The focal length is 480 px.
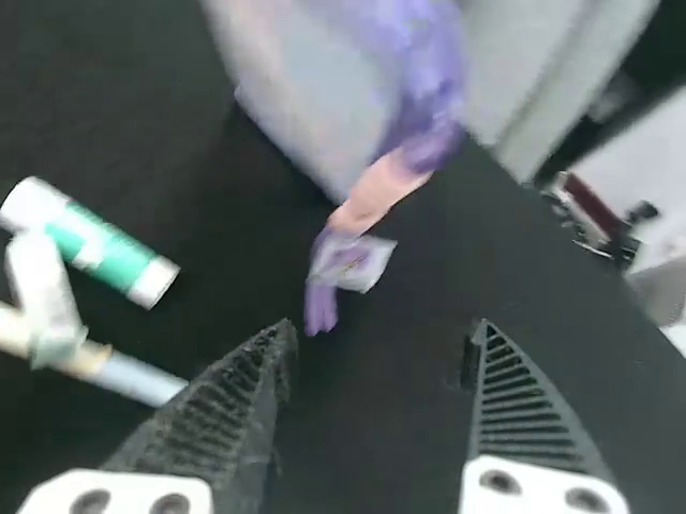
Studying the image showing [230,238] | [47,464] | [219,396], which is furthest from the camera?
[230,238]

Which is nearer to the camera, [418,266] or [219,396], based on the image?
[219,396]

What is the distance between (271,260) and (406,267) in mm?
86

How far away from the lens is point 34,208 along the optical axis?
220mm

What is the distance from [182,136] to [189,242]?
0.216 feet

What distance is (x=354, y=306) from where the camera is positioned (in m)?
0.278

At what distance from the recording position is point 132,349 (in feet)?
0.735

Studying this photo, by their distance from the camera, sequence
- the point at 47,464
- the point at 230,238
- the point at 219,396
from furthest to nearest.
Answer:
the point at 230,238 → the point at 47,464 → the point at 219,396

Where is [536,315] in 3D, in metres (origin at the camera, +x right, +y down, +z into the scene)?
(0.126, 0.040, 0.331)

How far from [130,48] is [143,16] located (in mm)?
28

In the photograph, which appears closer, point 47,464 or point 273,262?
point 47,464

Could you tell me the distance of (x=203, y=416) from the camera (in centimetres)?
9.2

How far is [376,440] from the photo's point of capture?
25.2 centimetres

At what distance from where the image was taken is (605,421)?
0.323 meters

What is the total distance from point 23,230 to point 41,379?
0.069m

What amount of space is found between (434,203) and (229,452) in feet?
0.874

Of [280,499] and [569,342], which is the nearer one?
[280,499]

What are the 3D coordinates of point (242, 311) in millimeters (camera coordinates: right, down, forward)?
(-57, 28, 251)

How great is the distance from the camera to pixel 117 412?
211mm

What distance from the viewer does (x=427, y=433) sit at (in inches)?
10.45

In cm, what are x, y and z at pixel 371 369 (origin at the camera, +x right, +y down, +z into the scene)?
(1.0, 6.2, 26.6)

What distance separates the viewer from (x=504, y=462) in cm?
7.7

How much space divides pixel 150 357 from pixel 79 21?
199mm
